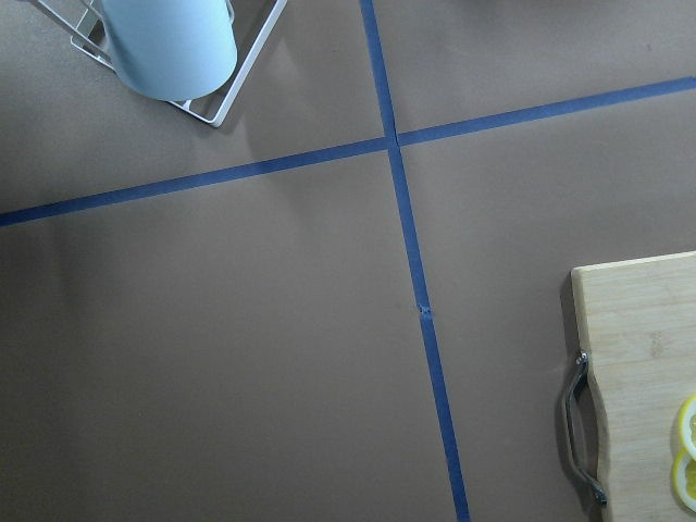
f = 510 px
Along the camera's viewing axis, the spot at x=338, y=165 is 389 millimeters out.
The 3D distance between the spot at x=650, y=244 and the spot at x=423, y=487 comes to 253 millimeters.
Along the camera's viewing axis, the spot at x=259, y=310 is 393 millimeters out.
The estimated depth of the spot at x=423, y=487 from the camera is 390 millimeters.
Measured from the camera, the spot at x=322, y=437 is 392 millimeters away.
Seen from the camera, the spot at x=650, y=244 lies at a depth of 380 millimeters.
